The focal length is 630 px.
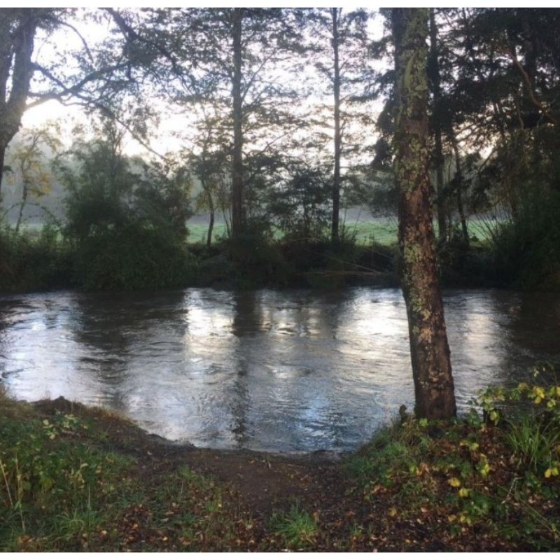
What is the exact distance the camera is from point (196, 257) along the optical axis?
67.5 feet

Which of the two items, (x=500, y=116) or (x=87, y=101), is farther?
(x=500, y=116)

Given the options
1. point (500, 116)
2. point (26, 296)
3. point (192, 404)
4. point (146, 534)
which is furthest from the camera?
point (26, 296)

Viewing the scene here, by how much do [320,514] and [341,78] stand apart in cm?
1931

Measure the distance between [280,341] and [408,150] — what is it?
741cm

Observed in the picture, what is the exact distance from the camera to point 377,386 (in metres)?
8.47

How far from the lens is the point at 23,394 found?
814cm

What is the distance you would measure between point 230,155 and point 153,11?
874 centimetres

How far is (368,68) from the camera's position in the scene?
21.0 meters

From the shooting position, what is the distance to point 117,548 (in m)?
3.25

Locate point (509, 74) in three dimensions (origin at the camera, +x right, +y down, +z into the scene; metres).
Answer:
(5.05, -4.53, 13.95)

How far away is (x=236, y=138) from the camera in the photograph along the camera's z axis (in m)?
19.3

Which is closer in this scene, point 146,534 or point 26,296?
point 146,534

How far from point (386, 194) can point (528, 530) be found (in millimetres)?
17791

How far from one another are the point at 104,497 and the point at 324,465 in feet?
5.85

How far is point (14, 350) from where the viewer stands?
36.1 ft

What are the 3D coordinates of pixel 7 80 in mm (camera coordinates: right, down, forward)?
(-4756, -3486, 11047)

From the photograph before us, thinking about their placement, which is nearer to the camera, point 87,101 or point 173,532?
point 173,532

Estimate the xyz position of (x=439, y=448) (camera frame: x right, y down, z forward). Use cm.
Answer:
(103, 109, 411)

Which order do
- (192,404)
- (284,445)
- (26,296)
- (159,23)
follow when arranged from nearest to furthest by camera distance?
(284,445) < (192,404) < (159,23) < (26,296)

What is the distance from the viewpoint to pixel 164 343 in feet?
37.9

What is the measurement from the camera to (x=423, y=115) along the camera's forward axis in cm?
465

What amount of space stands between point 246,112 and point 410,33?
50.1ft
